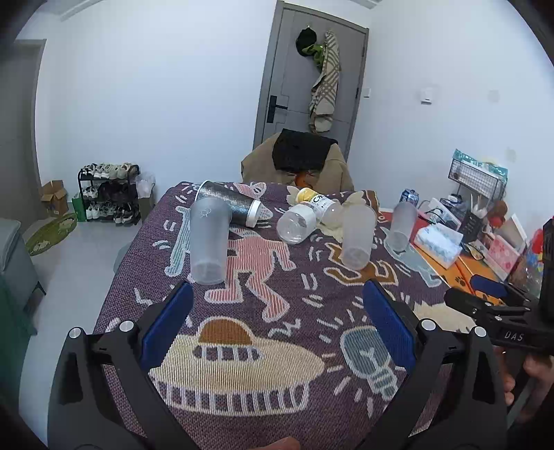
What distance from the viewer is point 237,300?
0.971 ft

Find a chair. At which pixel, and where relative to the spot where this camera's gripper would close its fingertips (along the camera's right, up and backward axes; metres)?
(261, 163), offset (-0.085, 0.351, -0.993)

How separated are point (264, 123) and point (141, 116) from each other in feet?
3.53

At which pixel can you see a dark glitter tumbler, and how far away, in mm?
(232, 202), 442 mm

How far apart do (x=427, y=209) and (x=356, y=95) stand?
1400mm

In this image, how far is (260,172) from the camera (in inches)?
44.74

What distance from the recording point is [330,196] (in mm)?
638

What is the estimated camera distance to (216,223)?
0.35 m

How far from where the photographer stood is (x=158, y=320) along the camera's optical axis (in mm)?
73

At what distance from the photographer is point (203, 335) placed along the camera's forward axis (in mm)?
231

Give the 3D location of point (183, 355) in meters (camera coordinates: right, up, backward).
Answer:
(-0.110, -0.158, -0.197)

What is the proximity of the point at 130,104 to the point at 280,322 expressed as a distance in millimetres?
1971

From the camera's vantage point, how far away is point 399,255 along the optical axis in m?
0.46

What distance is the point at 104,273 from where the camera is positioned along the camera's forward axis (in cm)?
107.3

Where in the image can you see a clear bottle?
[297,225]

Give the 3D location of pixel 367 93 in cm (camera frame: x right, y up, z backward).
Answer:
(79.9, 113.3, -150.8)

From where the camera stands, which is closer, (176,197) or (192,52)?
(176,197)

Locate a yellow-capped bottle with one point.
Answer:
(316,202)

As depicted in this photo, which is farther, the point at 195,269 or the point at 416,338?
the point at 195,269

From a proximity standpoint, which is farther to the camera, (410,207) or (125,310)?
(410,207)

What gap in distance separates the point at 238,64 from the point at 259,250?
1.64 m
